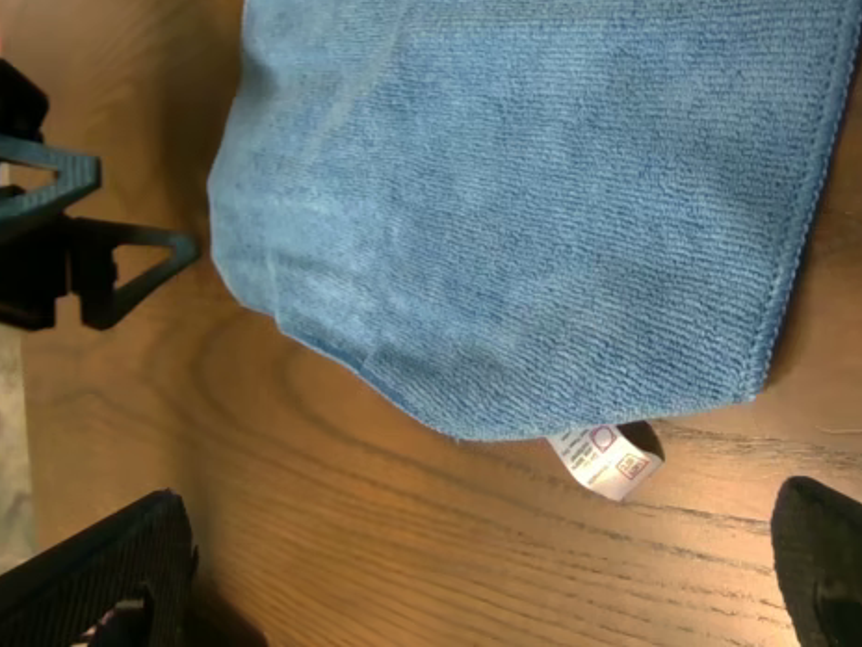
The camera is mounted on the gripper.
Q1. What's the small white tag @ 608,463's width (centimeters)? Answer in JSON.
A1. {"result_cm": 2.4}

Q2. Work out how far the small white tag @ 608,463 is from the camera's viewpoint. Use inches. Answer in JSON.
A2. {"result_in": 6.8}

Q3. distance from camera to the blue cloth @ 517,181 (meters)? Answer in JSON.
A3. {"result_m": 0.200}

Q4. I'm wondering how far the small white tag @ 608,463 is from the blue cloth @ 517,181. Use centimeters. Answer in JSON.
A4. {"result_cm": 9.4}

